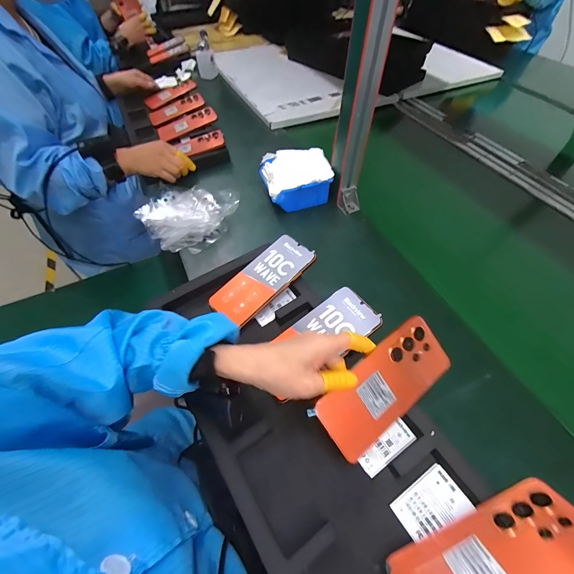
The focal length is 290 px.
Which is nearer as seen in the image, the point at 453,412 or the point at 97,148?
the point at 453,412

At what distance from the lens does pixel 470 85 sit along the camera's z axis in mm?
977

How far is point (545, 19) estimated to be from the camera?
1.12m

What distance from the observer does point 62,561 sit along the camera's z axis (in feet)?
0.54

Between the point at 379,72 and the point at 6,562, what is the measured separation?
635 millimetres

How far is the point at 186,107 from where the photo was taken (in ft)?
2.73

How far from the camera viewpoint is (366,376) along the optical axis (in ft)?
1.03

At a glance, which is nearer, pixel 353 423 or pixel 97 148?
pixel 353 423

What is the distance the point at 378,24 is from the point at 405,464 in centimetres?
55.5

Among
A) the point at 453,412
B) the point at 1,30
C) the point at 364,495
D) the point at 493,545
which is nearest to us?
the point at 493,545

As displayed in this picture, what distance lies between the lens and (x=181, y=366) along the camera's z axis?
0.28 meters

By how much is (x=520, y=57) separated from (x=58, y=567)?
1.77 meters

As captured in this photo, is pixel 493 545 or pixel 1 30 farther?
pixel 1 30

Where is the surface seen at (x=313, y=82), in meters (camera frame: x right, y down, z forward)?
(0.093, -0.723, 1.011)

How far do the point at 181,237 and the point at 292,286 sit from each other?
261 mm

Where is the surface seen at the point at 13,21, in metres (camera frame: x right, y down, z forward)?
(-0.513, -0.498, 0.535)

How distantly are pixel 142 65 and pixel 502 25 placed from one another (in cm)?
126.3

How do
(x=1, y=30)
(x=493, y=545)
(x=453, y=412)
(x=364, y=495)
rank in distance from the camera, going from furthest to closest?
1. (x=1, y=30)
2. (x=453, y=412)
3. (x=364, y=495)
4. (x=493, y=545)

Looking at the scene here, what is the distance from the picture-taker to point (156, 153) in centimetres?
63.0

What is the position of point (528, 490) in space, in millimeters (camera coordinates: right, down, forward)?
(228, 193, 270)

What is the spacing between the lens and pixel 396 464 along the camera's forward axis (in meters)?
0.31

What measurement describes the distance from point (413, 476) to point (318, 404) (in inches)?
5.48

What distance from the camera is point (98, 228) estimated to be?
0.79 meters
